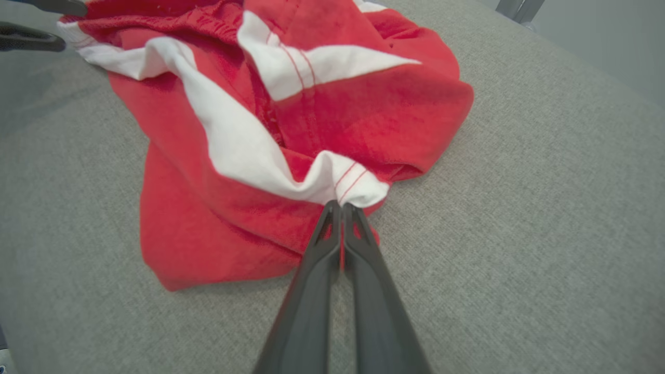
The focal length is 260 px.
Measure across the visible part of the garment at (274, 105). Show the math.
True span ≈ 16.8 cm
Endpoints: (147, 152), (443, 43)
Span in the image = sqrt((443 - 147)^2 + (152 - 43)^2) = 315 px
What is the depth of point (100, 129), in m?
0.17
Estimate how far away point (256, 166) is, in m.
0.09
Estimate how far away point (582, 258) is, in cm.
13.0
